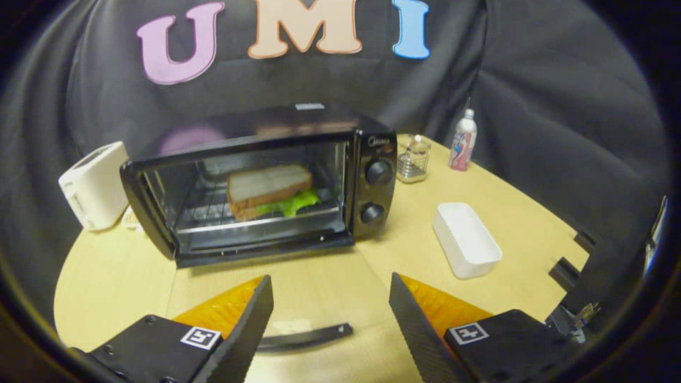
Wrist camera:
Prompt: From where this photo was taken, how far away is the point at (204, 273) (centimeters)? No need to be exact. Reply in plain English.
Response: Approximately 28 cm.

Prompt: Is the point at (479, 328) more remote from the camera than the point at (165, 310)? True or false?
Response: false

Prompt: Which of the point at (188, 134) or the point at (463, 82) is the shorter distance from the camera? Reply in plain English.
Response: the point at (188, 134)

Prompt: Compared with the point at (226, 61), is the point at (294, 185) closer to the camera? True or false?
Response: true

